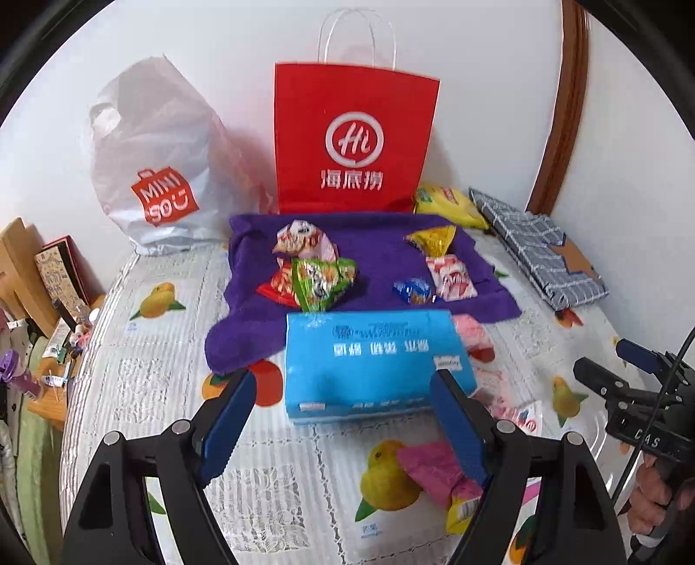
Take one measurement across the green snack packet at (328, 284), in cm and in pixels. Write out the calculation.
Actual size ≈ 6.6 cm
Edge pixels: (292, 284), (351, 285)
Apparent size = √((351 − 292)² + (285 − 284)²) = 59 px
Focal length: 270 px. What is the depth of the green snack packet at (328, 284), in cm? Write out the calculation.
Distance from the camera = focal length × actual size / apparent size = 270 × 6.6 / 59 = 30.2 cm
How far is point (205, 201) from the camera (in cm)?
31.6
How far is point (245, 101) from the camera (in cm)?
34.4
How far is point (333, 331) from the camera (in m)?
0.21
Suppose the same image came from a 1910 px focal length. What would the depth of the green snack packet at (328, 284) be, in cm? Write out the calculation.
Distance from the camera = focal length × actual size / apparent size = 1910 × 6.6 / 59 = 213.7 cm
